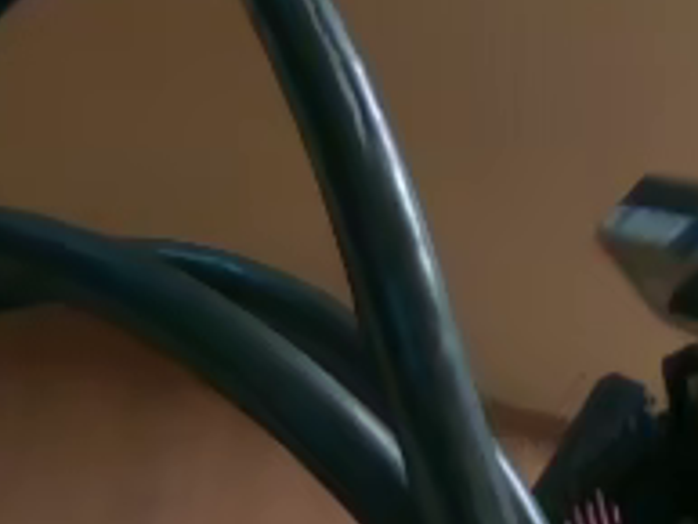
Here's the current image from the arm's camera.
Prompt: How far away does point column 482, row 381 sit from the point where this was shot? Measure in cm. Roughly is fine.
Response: 100 centimeters.

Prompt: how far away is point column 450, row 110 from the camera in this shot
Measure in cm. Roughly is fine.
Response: 90 centimeters.

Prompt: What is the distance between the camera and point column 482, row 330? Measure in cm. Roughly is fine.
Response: 98 centimeters.

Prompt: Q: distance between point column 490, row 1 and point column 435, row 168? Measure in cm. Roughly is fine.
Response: 13 centimeters.

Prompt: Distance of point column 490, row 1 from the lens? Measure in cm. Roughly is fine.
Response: 86 centimeters.

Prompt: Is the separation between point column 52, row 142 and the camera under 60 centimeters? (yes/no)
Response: No.

